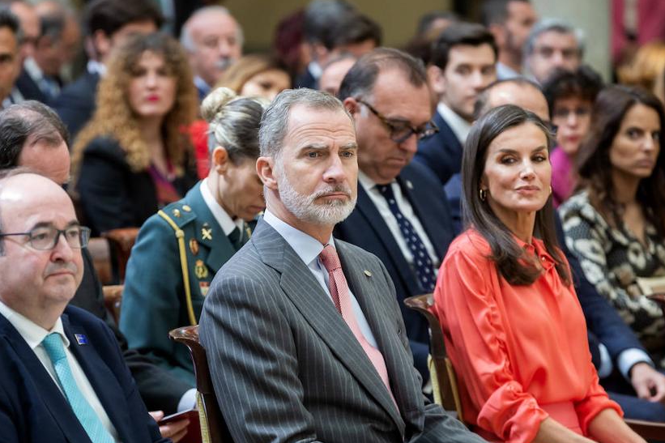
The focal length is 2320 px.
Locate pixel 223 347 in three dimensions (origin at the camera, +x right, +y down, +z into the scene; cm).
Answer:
(-26, 30, 547)

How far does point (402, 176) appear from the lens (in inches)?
330

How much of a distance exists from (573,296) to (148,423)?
1783mm

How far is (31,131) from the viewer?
665 cm

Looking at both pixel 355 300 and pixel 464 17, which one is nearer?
pixel 355 300

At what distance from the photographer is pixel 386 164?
8.07 metres

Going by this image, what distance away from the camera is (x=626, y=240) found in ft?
30.6

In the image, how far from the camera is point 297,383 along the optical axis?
5.47 meters

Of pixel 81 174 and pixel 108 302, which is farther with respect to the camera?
pixel 81 174

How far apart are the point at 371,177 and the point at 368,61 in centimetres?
43

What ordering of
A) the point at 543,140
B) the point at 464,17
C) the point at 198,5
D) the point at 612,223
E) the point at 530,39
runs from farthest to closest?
1. the point at 464,17
2. the point at 198,5
3. the point at 530,39
4. the point at 612,223
5. the point at 543,140

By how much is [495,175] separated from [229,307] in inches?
64.0

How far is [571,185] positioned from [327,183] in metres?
4.74

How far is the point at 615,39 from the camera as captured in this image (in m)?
18.2

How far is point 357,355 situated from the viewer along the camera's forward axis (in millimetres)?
5665

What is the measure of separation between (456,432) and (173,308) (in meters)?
1.31

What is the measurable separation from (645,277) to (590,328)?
3.07 feet

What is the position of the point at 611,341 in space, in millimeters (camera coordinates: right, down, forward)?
(1003, 430, 8329)

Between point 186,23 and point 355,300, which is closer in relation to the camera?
point 355,300

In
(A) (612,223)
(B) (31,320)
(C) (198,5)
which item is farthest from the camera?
(C) (198,5)

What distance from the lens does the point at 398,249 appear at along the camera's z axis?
7912 mm

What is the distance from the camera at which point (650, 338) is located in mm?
9171

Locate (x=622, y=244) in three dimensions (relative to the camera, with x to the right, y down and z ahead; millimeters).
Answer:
(1163, 91, 9311)
